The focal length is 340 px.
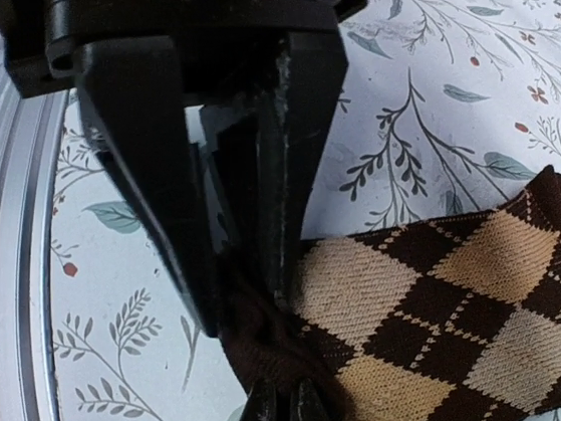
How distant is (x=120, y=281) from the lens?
12.3 cm

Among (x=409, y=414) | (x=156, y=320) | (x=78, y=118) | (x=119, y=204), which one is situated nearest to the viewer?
(x=409, y=414)

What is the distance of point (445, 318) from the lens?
9.8cm

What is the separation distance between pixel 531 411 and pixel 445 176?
9.8 centimetres

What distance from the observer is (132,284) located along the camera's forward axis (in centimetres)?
12.2

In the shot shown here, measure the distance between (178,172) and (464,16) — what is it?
0.221 metres

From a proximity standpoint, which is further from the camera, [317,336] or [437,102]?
[437,102]

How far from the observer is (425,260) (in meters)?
0.108

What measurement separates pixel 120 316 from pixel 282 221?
78mm

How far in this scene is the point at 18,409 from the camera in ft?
0.328

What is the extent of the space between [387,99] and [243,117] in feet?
0.287

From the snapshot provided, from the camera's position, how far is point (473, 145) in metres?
0.137

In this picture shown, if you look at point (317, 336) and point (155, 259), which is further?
point (155, 259)

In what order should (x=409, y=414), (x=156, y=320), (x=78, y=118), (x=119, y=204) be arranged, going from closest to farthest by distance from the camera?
(x=409, y=414) < (x=156, y=320) < (x=119, y=204) < (x=78, y=118)

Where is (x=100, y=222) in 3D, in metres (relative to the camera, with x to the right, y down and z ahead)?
(-0.079, 0.005, 0.136)

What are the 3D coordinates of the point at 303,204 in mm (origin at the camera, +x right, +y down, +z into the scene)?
(6, -2, 89)

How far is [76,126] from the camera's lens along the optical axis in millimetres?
165

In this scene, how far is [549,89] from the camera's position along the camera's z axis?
150mm

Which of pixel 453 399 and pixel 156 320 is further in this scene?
pixel 156 320

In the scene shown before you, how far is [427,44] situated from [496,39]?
0.184 feet

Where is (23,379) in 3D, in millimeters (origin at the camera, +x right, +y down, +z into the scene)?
(-111, 72, 106)

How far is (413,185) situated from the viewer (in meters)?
0.131

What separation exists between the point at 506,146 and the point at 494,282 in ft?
0.241
